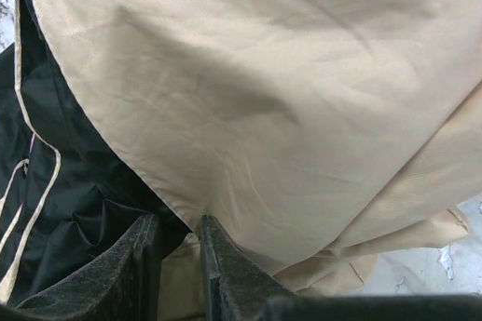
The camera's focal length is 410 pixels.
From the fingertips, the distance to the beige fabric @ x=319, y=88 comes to 9 cm.
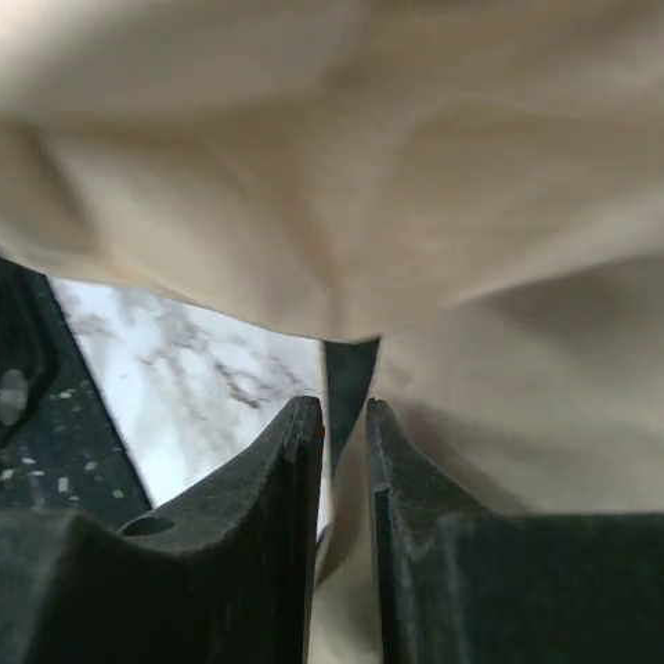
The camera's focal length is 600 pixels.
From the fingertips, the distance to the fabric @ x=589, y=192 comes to 8 cm.
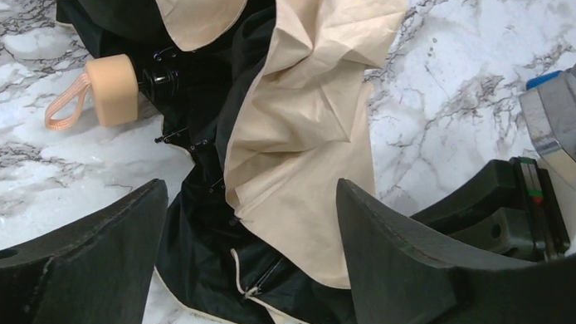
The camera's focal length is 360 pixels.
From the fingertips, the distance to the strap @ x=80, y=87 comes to 12 cm.
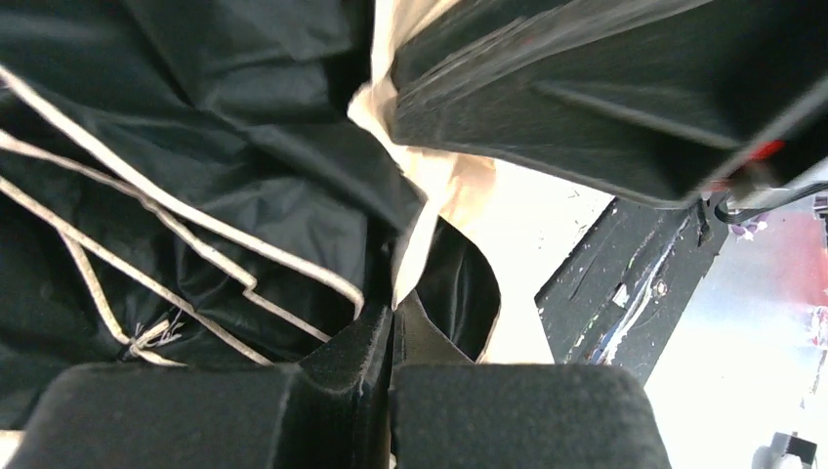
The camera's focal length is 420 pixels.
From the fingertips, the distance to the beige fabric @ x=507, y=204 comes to 7 cm.
